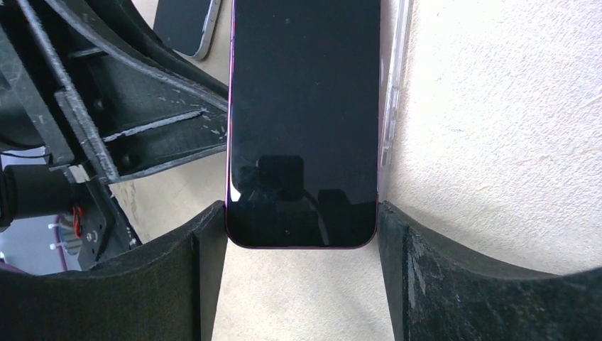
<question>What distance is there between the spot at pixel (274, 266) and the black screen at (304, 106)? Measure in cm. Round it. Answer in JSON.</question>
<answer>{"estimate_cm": 12}</answer>
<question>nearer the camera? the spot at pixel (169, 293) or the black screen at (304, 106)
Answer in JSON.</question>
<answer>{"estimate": "spot at pixel (169, 293)"}</answer>
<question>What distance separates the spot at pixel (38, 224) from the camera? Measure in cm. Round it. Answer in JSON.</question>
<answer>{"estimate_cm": 49}</answer>
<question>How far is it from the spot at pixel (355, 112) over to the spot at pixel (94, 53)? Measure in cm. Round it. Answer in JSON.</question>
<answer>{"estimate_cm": 13}</answer>
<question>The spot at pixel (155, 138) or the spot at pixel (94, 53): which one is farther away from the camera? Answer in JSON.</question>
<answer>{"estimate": "spot at pixel (155, 138)"}</answer>
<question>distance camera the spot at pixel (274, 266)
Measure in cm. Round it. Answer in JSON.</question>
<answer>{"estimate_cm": 21}</answer>
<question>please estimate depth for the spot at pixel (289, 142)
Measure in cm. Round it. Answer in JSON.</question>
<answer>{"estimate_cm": 14}</answer>
